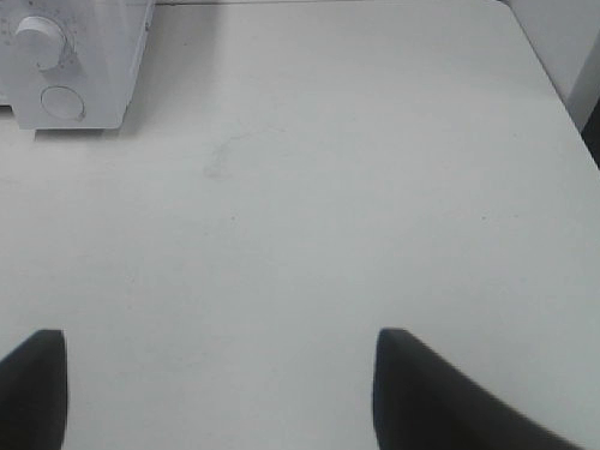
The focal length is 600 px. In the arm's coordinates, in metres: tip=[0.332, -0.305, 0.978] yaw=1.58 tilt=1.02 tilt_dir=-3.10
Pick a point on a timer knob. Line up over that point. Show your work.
Timer knob: pixel (41, 40)
Spot straight below the gripper: below the picture
Error right in the picture ≈ -0.135 m
Error up in the picture ≈ 0.331 m
Picture right, in the arm's axes = (cos(yaw), sin(yaw)) = (cos(1.58), sin(1.58)) = (-0.009, 1.000)
Picture up, in the arm's axes = (-sin(yaw), cos(yaw)) = (-1.000, -0.009)
Move = error right × picture right + error up × picture up = -0.135 × (-0.009, 1.000) + 0.331 × (-1.000, -0.009) = (-0.330, -0.138) m
Goal = tip + move = (0.332, -0.305) + (-0.330, -0.138) = (0.002, -0.443) m
Distance to move = √((-0.330)² + (-0.138)²) = 0.358 m
Already lined up (within 0.02 m)? 0.358 ≥ 0.02, so no
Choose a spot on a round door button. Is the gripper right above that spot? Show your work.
Round door button: pixel (61, 102)
Spot straight below the gripper: below the picture
Error right in the picture ≈ -0.139 m
Error up in the picture ≈ 0.341 m
Picture right, in the arm's axes = (cos(yaw), sin(yaw)) = (cos(1.58), sin(1.58)) = (-0.009, 1.000)
Picture up, in the arm's axes = (-sin(yaw), cos(yaw)) = (-1.000, -0.009)
Move = error right × picture right + error up × picture up = -0.139 × (-0.009, 1.000) + 0.341 × (-1.000, -0.009) = (-0.340, -0.142) m
Goal = tip + move = (0.332, -0.305) + (-0.340, -0.142) = (-0.008, -0.447) m
Distance to move = √((-0.340)² + (-0.142)²) = 0.368 m
Lined up (within 0.02 m)? 0.368 ≥ 0.02, so no
